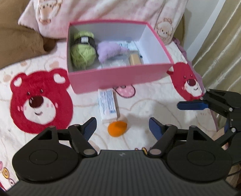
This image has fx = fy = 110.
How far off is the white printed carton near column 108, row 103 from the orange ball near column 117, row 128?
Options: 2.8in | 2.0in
2.8in
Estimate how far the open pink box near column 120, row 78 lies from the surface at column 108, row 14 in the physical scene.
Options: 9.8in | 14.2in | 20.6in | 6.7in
9.8in
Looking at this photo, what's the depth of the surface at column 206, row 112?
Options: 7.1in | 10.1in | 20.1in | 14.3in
14.3in
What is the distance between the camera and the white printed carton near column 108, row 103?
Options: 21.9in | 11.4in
11.4in
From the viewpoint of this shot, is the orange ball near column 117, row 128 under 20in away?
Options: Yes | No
Yes
